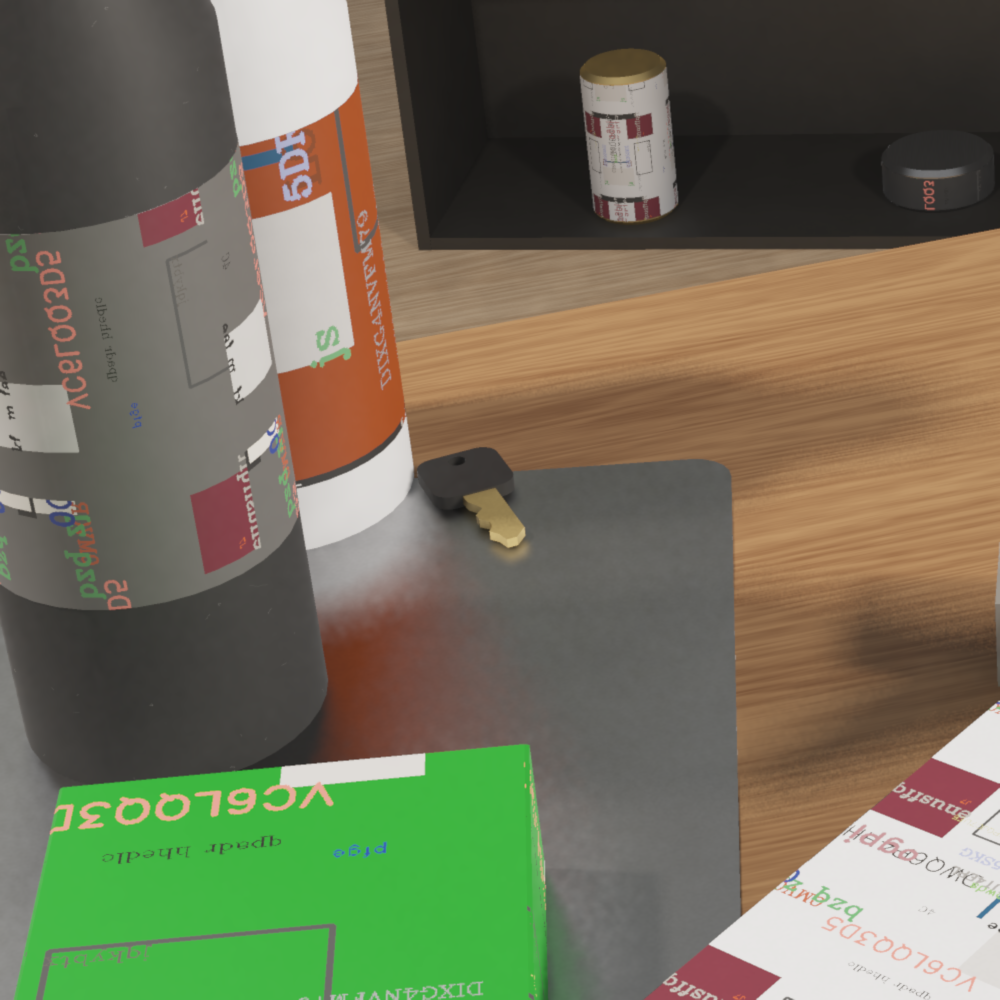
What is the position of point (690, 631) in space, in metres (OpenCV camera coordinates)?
(0.038, 0.026, 0.582)

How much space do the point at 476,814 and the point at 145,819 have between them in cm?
5.7

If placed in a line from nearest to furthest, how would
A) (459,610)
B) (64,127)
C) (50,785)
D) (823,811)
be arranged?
(64,127), (823,811), (50,785), (459,610)

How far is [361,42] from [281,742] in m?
2.216

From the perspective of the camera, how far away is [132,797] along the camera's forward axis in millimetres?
506

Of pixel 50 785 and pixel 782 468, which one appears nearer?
pixel 50 785

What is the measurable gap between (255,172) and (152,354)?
0.082 meters

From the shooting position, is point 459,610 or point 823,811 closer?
point 823,811

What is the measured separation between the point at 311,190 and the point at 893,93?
5.990ft

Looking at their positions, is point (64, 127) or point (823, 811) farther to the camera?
point (823, 811)

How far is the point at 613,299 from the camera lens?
7.207 ft

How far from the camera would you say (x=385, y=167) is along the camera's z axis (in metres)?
2.463

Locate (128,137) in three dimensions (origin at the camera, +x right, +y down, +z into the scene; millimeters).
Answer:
(-62, -61, 495)

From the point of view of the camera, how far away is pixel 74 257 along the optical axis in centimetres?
50.1

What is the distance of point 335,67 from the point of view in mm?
590

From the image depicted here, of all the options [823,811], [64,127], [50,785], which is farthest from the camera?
[50,785]

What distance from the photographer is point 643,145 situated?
224.8cm

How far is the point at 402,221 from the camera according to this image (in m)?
2.363

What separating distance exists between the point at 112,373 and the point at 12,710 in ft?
0.330

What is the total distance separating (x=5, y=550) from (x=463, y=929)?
0.420 ft

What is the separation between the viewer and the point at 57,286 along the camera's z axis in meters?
0.504

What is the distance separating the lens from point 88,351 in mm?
510

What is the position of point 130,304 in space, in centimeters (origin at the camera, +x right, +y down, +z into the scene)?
(-6.4, -3.4, 50.8)
